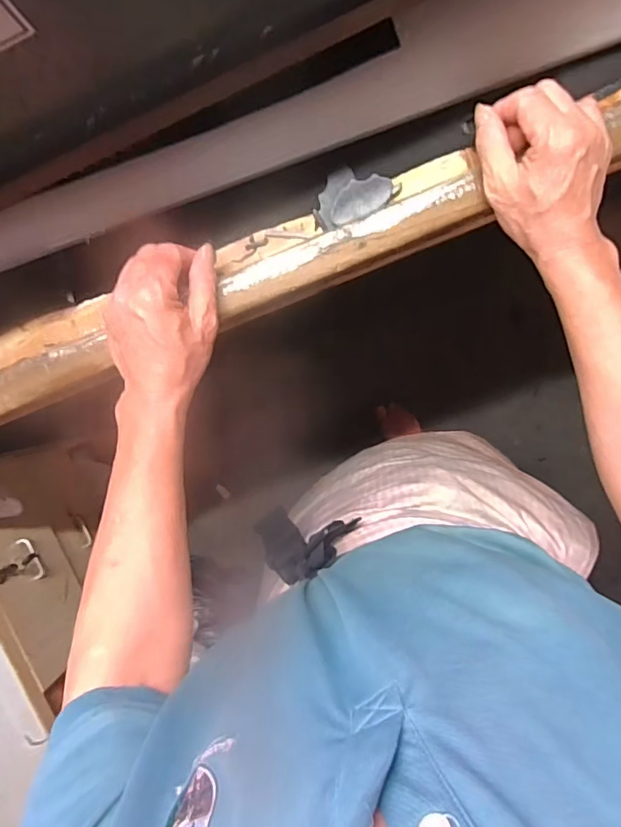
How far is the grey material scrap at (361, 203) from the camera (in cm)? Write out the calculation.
Edge pixels: (317, 219), (390, 178)
Real size ≈ 7.1 cm
Size in pixels = √((390 − 317)² + (219 − 178)²) = 84 px
Focal length ≈ 520 px
Depth = focal length × real size / size in pixels = 520 × 7.1 / 84 = 44.0 cm
